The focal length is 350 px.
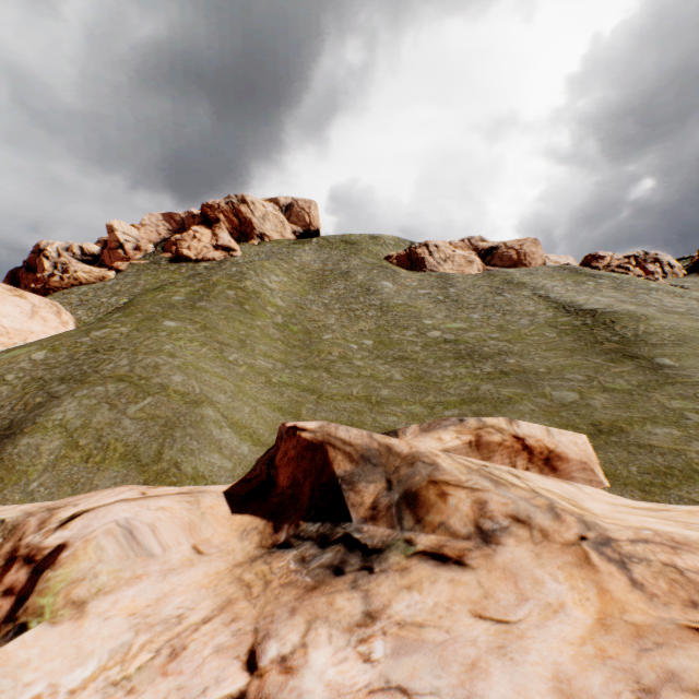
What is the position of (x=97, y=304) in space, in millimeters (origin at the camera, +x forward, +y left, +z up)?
(46281, 33337, 6002)

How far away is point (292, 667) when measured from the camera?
15.0ft

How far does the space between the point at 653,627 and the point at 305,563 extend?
17.6ft

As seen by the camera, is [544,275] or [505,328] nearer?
[505,328]

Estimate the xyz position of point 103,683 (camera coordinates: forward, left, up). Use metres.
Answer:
(4.77, 3.36, -4.56)

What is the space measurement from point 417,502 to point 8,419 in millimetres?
16068

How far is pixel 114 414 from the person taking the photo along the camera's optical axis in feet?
44.4

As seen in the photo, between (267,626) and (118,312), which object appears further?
(118,312)

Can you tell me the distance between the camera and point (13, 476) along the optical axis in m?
10.6

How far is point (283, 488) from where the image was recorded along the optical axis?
33.1 ft

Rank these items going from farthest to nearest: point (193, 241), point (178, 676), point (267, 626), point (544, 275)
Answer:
point (193, 241), point (544, 275), point (267, 626), point (178, 676)

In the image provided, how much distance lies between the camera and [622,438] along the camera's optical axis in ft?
43.8

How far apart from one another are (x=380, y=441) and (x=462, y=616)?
16.9 feet

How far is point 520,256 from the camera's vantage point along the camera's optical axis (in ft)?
177

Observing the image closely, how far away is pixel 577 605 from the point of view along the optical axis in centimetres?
488

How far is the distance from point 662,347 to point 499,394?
35.4 feet

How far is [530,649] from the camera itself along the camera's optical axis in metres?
4.14

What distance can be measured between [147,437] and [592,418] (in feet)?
58.5

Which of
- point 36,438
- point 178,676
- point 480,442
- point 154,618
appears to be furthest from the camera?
point 36,438

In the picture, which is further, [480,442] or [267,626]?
[480,442]

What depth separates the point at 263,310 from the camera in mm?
31641

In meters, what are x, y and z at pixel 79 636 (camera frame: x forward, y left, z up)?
(5.46, 4.22, -4.48)

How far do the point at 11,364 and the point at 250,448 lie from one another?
592 inches
